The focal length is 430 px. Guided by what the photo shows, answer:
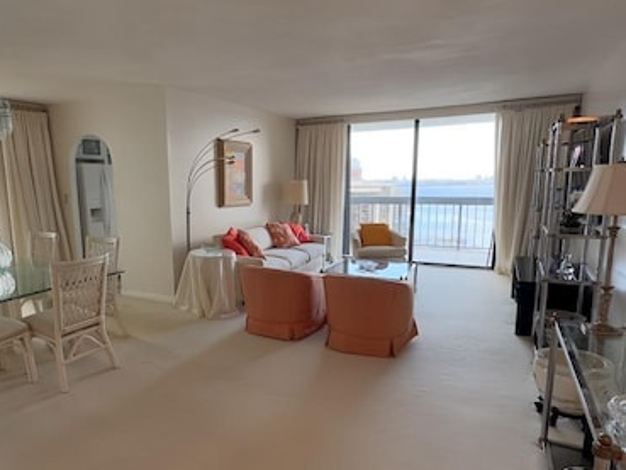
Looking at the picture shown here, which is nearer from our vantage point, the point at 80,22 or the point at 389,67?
the point at 80,22

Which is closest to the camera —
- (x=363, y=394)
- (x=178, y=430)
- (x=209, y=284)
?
(x=178, y=430)

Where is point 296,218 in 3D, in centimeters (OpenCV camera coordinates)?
(-33, -27, 726)

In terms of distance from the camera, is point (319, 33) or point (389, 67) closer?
point (319, 33)

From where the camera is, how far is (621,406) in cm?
154

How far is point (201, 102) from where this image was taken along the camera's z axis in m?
5.13

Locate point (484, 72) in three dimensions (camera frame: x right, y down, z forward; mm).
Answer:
(1560, -1517, 4479)

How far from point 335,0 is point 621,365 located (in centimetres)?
222

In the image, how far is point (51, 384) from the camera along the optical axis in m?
2.76

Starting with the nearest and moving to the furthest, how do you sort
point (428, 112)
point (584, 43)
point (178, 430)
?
point (178, 430)
point (584, 43)
point (428, 112)

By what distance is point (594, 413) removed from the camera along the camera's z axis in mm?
1508

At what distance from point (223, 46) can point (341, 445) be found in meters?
2.81

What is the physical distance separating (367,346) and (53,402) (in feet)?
7.57

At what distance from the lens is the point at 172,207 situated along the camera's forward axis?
4.75 metres

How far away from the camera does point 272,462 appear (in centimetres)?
213

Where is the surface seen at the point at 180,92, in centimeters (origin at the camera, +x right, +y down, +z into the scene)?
(-151, -159, 478)

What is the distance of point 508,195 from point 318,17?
4.66 meters

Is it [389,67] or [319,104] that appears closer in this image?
[389,67]

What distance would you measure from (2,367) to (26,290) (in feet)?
2.53

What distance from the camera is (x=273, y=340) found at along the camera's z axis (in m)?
3.78

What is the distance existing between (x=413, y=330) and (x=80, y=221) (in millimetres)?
4466

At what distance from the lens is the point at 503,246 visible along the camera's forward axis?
6.62m

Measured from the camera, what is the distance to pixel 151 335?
12.4 ft
